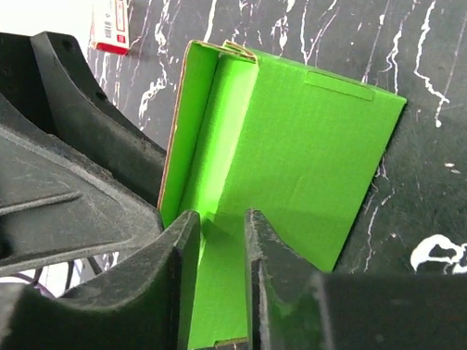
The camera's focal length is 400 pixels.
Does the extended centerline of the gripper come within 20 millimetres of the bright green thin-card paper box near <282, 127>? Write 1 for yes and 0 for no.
0

